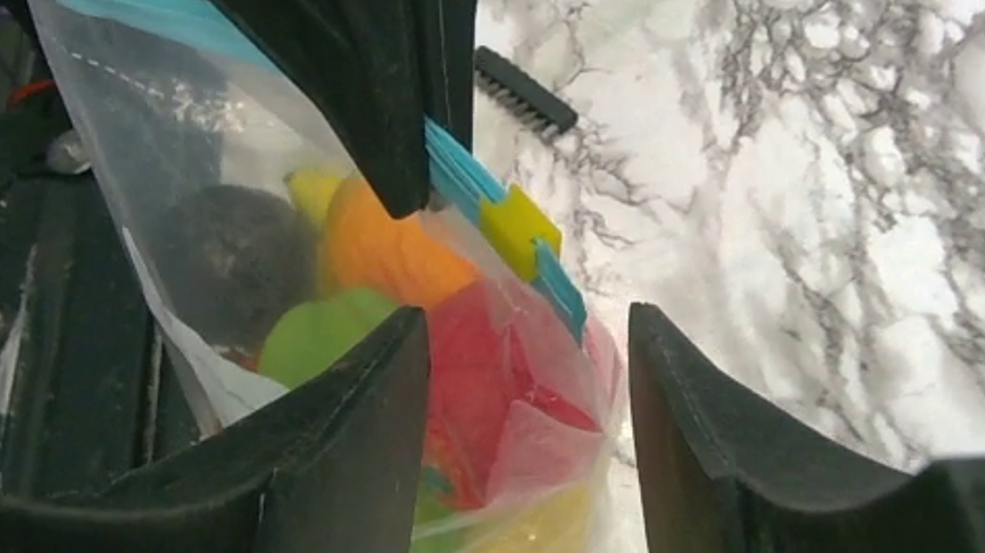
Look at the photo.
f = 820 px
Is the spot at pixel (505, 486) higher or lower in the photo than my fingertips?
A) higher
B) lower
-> B
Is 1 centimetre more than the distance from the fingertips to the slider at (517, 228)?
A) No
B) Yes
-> A
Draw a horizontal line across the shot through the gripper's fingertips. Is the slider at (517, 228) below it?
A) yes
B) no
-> B
